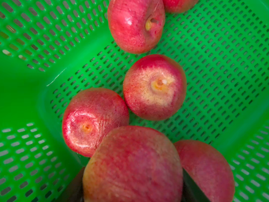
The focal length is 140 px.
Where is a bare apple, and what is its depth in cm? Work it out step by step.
Location: (132, 154)
Opposite edges: (83, 173), (182, 173)
Apparent size = 182 - 83 = 99 px
Actual size ≈ 5.1 cm
Depth = focal length · actual size / apparent size = 140 · 5.1 / 99 = 7.2 cm
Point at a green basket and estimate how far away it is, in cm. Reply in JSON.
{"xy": [239, 80], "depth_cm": 17.5}
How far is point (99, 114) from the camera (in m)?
0.118
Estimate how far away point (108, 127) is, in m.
0.120
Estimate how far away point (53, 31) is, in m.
0.142
